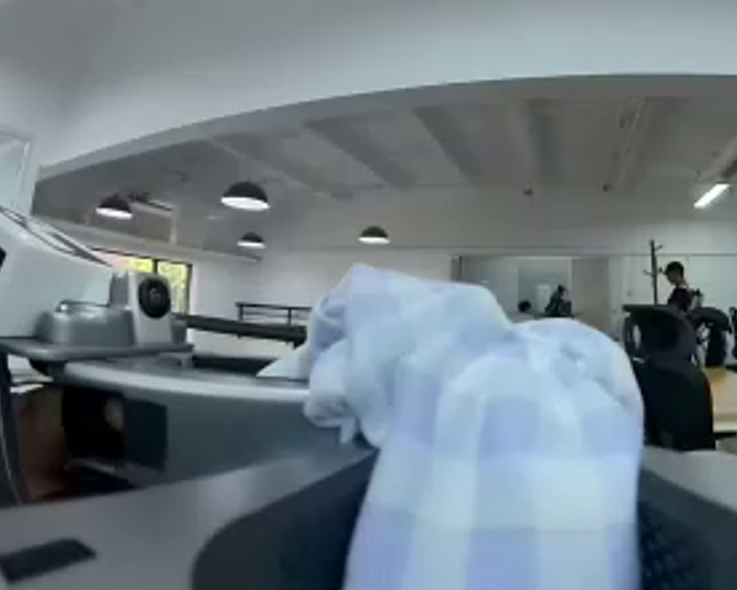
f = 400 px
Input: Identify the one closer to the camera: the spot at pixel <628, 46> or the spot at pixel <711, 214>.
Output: the spot at pixel <628, 46>
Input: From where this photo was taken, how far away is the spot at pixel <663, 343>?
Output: approx. 0.88m
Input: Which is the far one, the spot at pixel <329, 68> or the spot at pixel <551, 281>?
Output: the spot at pixel <551, 281>
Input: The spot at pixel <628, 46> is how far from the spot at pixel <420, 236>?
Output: approx. 4.85m
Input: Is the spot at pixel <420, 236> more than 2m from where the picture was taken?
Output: yes
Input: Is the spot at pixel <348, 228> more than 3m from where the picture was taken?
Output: yes
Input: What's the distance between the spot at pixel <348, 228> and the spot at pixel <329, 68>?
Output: approx. 4.71m
